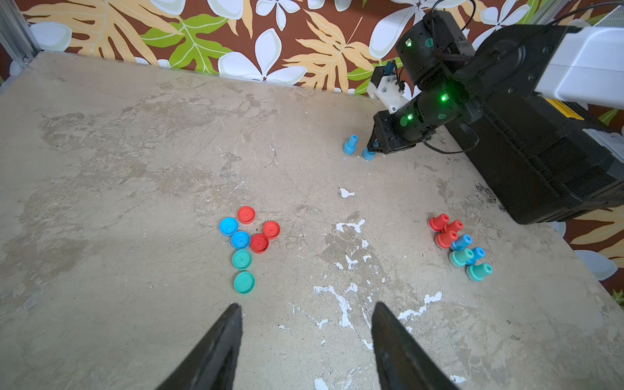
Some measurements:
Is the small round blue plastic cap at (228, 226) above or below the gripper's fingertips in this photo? above
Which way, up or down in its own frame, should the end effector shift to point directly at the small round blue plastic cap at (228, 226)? down
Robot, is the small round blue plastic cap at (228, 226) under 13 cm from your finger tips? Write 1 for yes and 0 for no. 0
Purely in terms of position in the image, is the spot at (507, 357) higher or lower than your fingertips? lower
